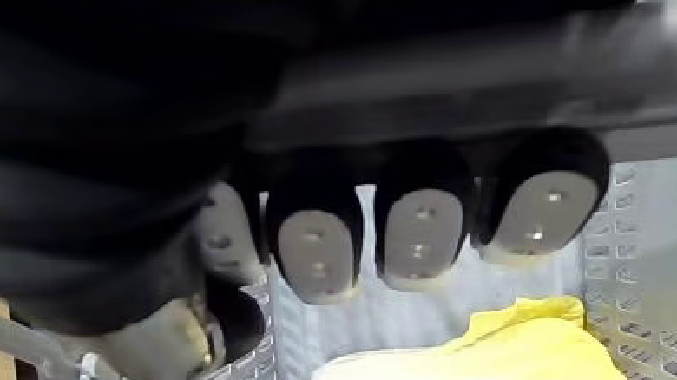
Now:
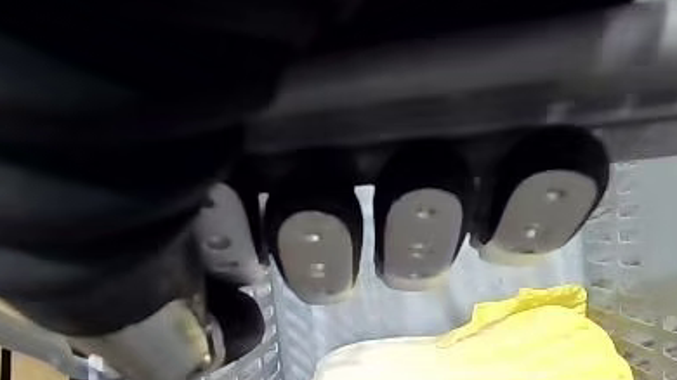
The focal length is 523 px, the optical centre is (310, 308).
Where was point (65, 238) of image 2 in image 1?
on the gripper
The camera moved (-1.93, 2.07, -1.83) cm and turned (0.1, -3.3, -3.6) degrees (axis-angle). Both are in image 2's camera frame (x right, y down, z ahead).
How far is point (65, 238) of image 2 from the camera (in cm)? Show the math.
Match in image 1: it moves with the camera, so can't triangulate
Depth ≈ 5.5 cm
